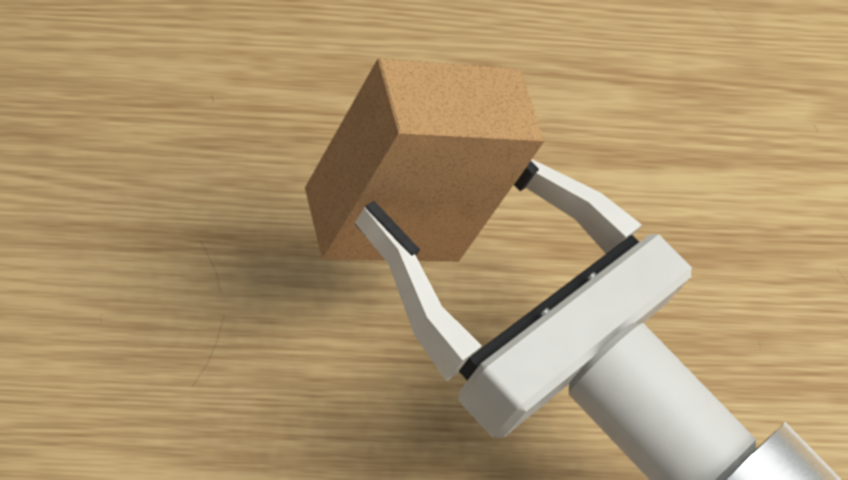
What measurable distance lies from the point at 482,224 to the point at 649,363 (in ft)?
0.35

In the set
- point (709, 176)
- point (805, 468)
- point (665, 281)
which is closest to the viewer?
point (805, 468)

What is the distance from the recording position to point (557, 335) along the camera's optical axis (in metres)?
0.72

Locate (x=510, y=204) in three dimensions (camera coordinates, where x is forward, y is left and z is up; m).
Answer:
(0.902, -0.044, 0.018)

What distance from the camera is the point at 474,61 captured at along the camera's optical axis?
0.95 m

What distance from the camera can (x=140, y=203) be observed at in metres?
0.89

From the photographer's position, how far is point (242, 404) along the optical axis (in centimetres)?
82.8

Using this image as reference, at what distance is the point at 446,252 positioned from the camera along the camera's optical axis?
2.623 feet

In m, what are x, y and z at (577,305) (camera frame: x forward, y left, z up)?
(0.739, -0.064, -0.027)

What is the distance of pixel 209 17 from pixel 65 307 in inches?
7.60

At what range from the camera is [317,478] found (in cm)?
81.1

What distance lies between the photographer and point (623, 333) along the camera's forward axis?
0.73 metres

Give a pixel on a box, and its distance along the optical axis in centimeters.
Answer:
(424,157), 73.0 centimeters

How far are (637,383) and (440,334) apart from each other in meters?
0.08

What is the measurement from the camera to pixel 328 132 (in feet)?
3.01

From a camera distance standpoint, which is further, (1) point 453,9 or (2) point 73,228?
(1) point 453,9

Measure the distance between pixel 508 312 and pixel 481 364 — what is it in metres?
0.16

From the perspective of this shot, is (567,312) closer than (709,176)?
Yes
